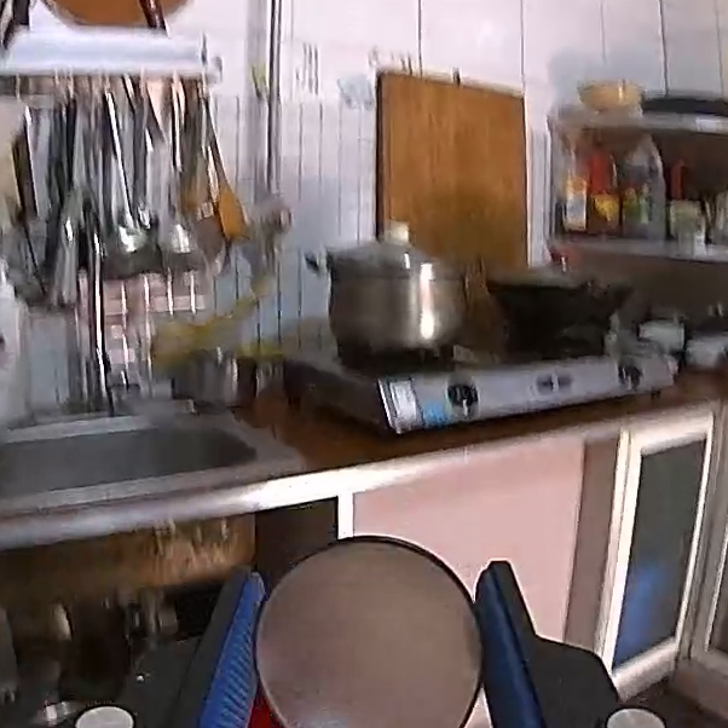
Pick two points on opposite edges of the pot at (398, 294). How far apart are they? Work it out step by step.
Real size: about 23.2 cm
Opposite edges: (328, 312), (462, 285)
Apparent size = sqrt((462 - 328)^2 + (312 - 285)^2) = 137 px
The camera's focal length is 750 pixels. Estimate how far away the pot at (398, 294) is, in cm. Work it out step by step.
Depth = focal length * real size / apparent size = 750 * 23.2 / 137 = 127.0 cm
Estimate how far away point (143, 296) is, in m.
1.329
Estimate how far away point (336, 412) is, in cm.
124.4
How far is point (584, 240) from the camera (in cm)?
181.8
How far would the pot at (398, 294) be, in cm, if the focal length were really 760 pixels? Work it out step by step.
Depth = focal length * real size / apparent size = 760 * 23.2 / 137 = 128.7 cm
